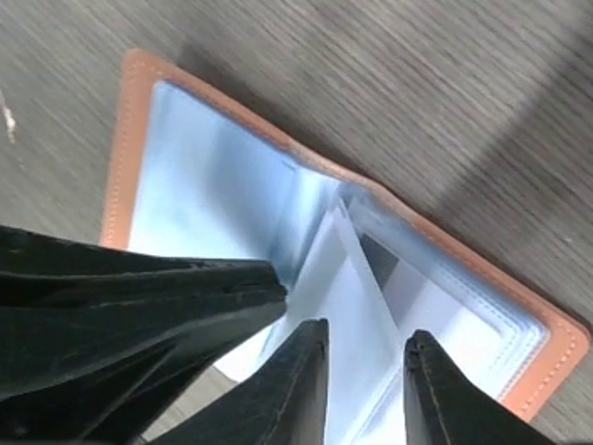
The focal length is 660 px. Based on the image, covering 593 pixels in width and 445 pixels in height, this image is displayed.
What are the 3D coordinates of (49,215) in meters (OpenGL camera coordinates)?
(-0.105, 0.002, -0.297)

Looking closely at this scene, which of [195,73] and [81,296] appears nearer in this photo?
[81,296]

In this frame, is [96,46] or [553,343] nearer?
[553,343]

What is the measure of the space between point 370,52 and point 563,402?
11.0 cm

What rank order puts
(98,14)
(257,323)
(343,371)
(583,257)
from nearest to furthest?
(583,257), (343,371), (257,323), (98,14)

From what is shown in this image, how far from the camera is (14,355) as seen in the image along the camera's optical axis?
0.136 metres

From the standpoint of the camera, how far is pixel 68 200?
284mm

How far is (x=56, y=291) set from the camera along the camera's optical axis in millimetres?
158

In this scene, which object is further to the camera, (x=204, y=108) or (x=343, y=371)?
(x=204, y=108)

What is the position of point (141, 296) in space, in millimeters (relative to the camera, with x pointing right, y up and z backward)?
(-39, -19, -172)

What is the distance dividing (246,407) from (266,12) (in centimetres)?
12.8

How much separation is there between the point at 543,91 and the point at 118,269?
0.113m

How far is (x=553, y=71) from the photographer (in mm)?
147

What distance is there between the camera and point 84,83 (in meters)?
0.249

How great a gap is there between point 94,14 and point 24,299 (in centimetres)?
11.9

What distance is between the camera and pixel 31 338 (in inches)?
5.59

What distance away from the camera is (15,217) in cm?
31.4

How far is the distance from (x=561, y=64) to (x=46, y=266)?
0.416 feet

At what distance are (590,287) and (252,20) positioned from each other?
0.391ft

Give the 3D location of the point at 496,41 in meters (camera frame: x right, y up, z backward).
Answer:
(0.047, 0.043, -0.153)

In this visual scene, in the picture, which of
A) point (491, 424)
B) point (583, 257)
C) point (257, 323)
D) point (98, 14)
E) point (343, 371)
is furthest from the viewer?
point (98, 14)

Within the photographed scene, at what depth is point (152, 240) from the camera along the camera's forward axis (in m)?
0.250

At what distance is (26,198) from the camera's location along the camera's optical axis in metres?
0.303
